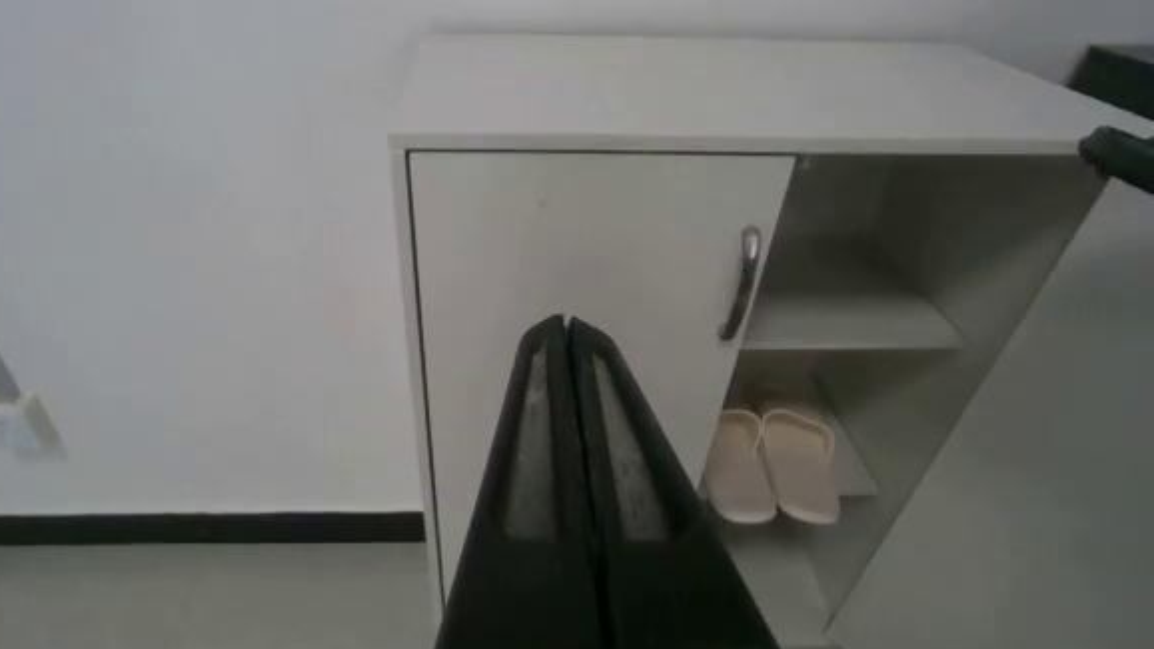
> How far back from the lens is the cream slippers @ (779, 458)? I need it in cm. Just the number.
67.9
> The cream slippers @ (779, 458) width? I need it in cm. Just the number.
7.2
